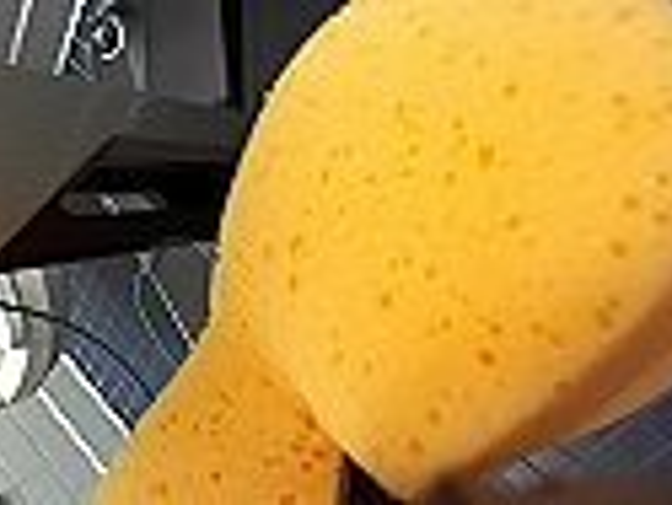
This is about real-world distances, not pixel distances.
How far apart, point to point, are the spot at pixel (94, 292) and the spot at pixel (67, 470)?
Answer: 16.8 in
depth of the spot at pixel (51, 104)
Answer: 6.6 in
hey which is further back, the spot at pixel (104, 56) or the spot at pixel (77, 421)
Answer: the spot at pixel (77, 421)
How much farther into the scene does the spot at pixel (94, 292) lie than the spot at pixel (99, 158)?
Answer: 33.6 in
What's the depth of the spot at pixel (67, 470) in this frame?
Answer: 41.5 in
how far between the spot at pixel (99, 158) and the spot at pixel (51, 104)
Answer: 1.1 in
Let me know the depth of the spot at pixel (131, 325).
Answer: 39.8 in
